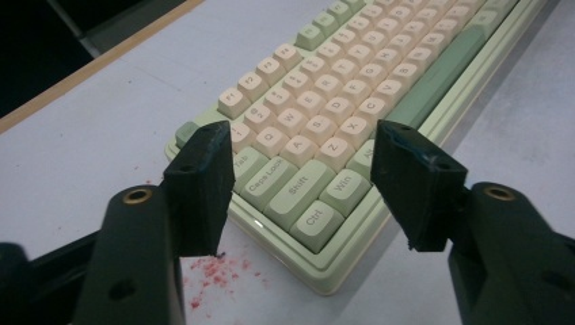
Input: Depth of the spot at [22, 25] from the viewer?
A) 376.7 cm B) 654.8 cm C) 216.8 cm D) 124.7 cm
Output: D
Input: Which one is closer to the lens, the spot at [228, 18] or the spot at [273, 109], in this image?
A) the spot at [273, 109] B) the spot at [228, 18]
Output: A
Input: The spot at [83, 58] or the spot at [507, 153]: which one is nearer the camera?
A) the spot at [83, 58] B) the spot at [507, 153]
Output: B
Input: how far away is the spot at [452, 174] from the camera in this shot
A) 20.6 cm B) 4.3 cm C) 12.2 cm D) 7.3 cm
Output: D
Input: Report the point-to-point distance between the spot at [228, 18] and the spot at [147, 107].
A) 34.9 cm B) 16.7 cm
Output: B
